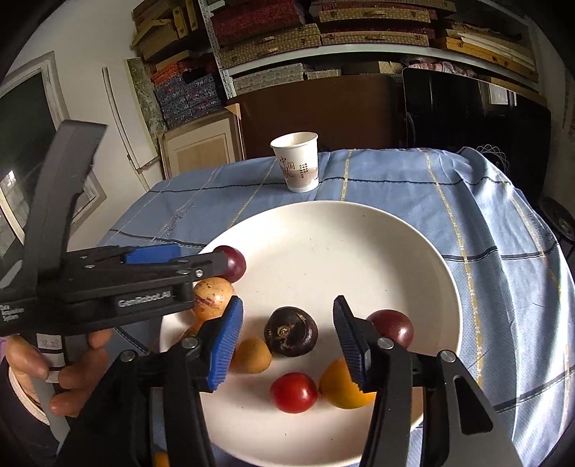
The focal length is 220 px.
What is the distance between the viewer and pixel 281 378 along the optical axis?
12.5 cm

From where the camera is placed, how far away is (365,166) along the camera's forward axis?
14.08 inches

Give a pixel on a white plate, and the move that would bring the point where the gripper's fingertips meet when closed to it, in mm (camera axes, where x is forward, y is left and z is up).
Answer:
[323,244], offset (112, -36, 37)

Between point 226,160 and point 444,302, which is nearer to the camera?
point 444,302

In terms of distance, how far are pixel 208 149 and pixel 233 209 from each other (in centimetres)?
102.9

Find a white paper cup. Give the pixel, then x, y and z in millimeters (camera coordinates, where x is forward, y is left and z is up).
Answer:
(298, 161), at (308, -13, 121)

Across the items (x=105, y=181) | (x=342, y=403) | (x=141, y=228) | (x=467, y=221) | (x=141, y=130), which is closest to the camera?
(x=342, y=403)

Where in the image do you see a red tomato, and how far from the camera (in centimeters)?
(293, 392), 11.5 centimeters

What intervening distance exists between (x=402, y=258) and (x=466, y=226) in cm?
12.8

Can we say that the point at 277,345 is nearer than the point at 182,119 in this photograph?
Yes

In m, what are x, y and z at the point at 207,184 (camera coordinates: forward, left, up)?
(0.461, 0.184, 0.136)

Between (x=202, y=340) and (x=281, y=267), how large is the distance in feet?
0.514

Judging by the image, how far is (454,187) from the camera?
0.913 ft

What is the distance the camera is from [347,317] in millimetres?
95

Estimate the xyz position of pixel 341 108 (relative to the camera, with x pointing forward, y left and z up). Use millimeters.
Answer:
(915, -256, 670)

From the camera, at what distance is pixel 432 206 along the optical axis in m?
0.261

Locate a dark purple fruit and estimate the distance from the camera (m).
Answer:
[291, 331], 0.152 m

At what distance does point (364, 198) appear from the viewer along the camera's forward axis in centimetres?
30.1

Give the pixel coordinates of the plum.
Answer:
(234, 264)

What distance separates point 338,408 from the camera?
12.0 centimetres

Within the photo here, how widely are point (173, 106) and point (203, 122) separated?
0.378 metres

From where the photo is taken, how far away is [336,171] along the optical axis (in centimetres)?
36.0
